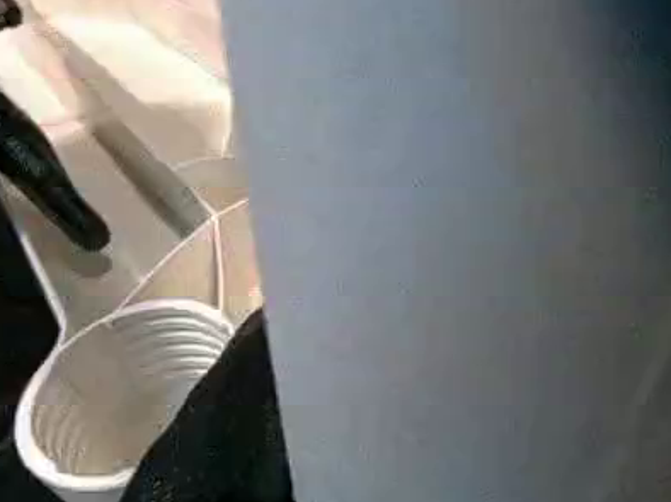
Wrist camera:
A string stretched from point x=414, y=57 to point x=491, y=179 would measure 0.9 cm.
A string stretched from point x=612, y=177 to point x=477, y=162 would measure 0.9 cm.
A string stretched from point x=656, y=223 to point x=612, y=206 would measure 0.3 cm.
From the look of it, point x=574, y=251 is 4.5 cm from the camera.
Point x=656, y=223 appears at a camera distance of 4.2 cm.
The distance from the camera to point x=414, y=57 is 4.2 cm.
Relative to the camera, point x=491, y=179 sits at a depth of 4.4 cm.
From where the picture was taken, point x=612, y=206 is about 4.2 cm away.
